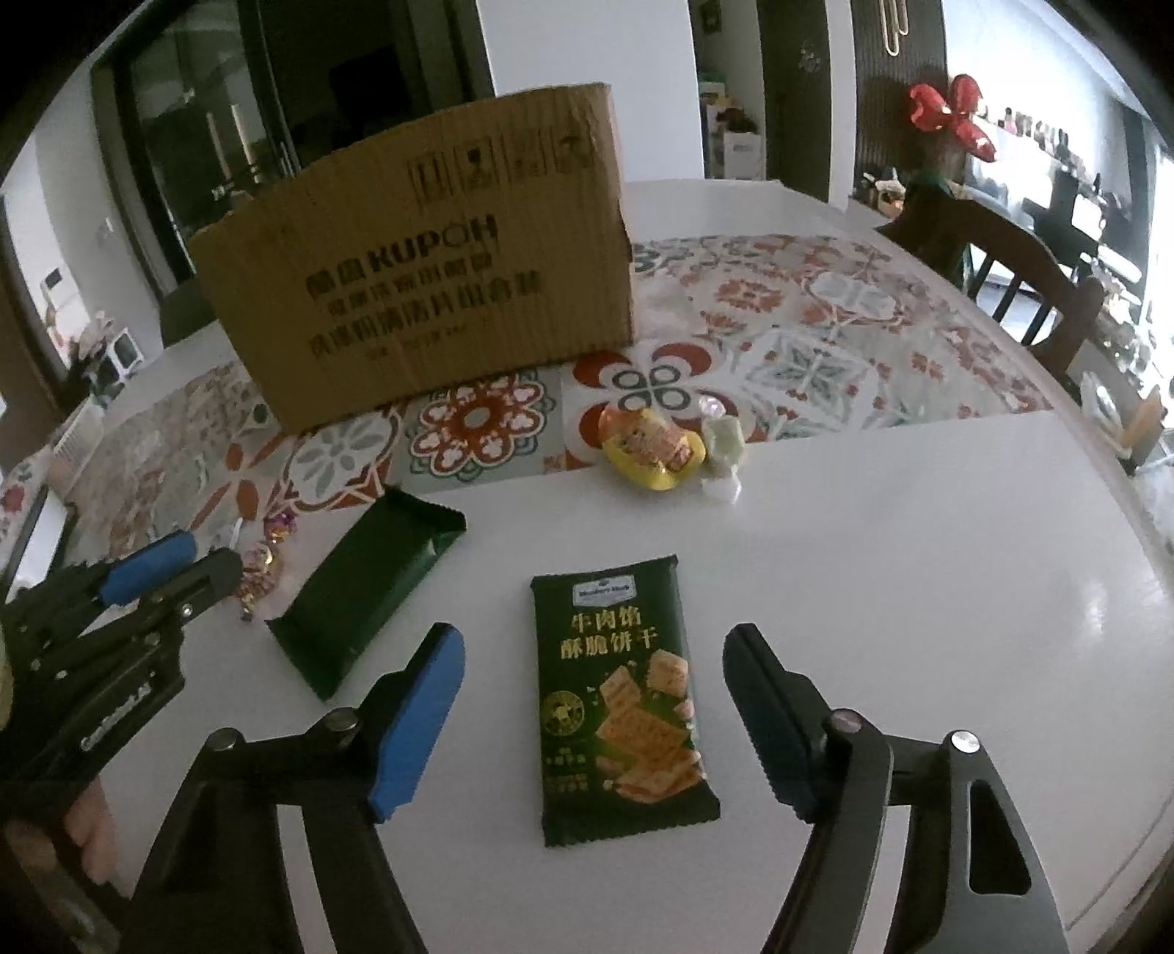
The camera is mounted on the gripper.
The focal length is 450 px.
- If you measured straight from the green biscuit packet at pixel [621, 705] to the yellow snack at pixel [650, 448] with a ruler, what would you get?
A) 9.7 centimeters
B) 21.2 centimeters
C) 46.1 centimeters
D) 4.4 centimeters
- A
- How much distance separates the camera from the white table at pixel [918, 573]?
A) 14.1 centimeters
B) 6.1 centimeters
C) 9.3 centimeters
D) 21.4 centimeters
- A
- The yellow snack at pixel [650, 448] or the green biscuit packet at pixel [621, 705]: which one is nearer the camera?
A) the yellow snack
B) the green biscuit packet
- B
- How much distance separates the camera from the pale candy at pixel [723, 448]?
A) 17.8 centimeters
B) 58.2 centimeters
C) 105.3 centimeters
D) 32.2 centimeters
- A
